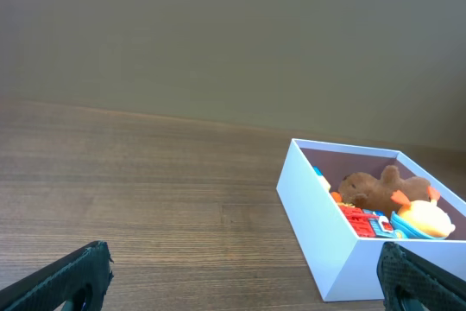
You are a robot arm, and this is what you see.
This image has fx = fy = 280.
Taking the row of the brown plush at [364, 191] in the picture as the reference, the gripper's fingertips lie below it.
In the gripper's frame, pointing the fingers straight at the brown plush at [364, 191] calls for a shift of 0.158 m to the right and 0.133 m down.
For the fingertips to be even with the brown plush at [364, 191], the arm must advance 0.243 m.
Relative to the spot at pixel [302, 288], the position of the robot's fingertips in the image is higher.
